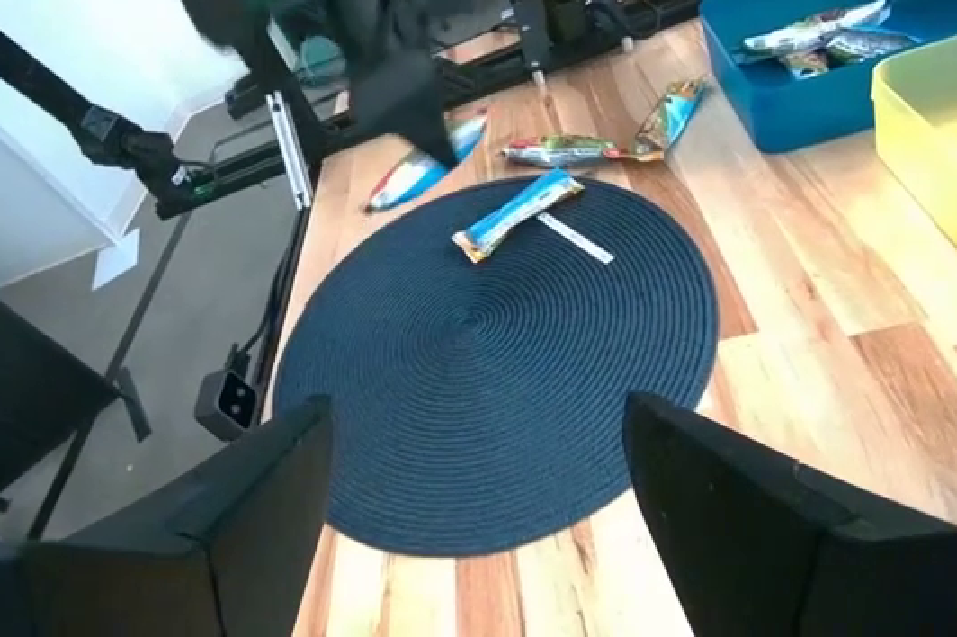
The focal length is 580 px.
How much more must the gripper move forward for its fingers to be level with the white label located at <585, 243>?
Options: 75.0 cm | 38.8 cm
38.8 cm
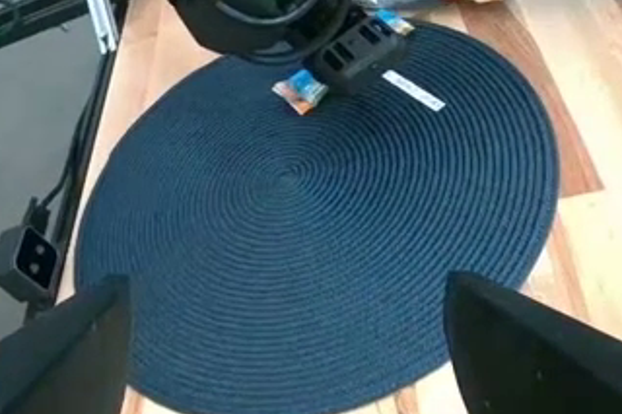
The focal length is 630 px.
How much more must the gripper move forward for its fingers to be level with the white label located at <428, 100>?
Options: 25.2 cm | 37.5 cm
37.5 cm
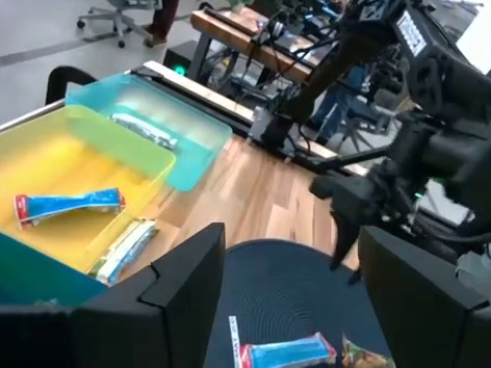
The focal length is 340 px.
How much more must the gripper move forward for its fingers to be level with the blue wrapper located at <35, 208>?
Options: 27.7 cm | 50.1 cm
27.7 cm
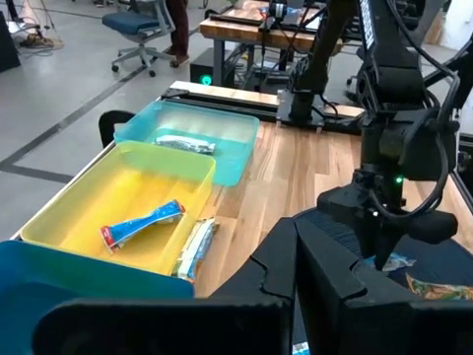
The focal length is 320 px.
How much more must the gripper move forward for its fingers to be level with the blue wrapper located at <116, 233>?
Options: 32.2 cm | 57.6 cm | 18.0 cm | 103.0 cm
32.2 cm
